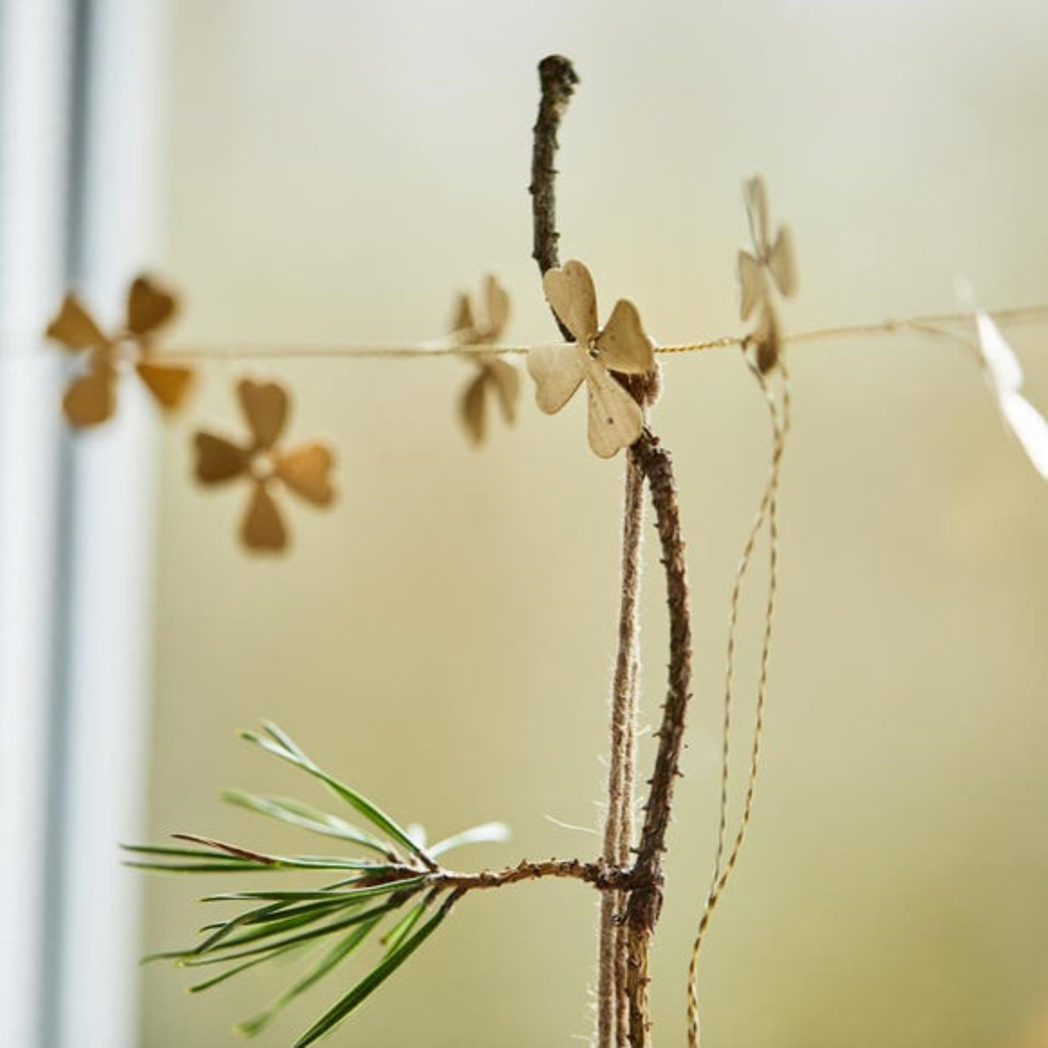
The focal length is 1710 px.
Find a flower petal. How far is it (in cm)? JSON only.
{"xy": [609, 412], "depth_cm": 30.4}
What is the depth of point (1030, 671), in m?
0.484
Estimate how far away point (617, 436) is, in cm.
30.3
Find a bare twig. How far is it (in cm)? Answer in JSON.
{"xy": [542, 163], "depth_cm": 32.8}
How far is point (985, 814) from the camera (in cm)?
49.1
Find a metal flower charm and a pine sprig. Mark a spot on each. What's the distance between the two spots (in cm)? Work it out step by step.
Metal flower charm: pixel (591, 360), depth ≈ 30.9 cm
Pine sprig: pixel (324, 906), depth ≈ 31.5 cm
Offset across the image ≈ 11.2 cm
Depth offset = 31.5 − 30.9 = 0.6 cm
Total distance = √(offset across the image² + depth offset²) = √(11.2² + 0.6²) = 11.2 cm
